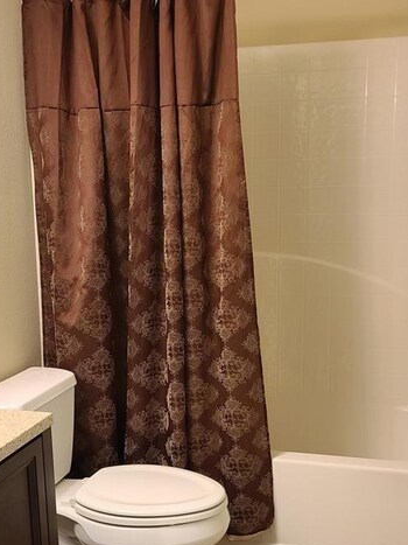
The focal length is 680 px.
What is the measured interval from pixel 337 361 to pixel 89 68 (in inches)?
63.0

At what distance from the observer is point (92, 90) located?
2263 millimetres

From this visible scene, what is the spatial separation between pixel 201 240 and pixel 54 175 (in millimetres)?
533

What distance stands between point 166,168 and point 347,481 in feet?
3.93

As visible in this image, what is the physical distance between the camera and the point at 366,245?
2907 millimetres

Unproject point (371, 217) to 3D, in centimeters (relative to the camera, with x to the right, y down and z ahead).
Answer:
(71, -23, 289)

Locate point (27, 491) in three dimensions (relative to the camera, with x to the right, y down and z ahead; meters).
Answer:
(-0.38, 0.48, 1.45)

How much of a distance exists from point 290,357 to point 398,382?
0.48 m

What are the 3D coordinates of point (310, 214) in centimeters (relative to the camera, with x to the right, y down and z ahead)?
(46, -25, 297)

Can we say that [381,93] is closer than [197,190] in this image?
No

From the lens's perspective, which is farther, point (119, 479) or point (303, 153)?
point (303, 153)

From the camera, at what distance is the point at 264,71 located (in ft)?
9.65

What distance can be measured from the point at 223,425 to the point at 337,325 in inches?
36.8

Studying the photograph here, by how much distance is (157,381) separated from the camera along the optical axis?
7.62 feet

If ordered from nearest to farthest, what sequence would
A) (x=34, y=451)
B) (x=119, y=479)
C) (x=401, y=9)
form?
(x=34, y=451)
(x=119, y=479)
(x=401, y=9)

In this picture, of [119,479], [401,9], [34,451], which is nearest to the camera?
[34,451]

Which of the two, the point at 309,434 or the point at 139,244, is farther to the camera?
the point at 309,434

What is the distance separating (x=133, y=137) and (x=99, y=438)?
1.01 meters

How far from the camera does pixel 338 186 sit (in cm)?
292

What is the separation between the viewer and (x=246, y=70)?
2958 mm

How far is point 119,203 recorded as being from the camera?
2.30 metres

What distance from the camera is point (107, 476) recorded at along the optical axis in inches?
81.3

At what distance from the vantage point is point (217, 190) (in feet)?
7.23
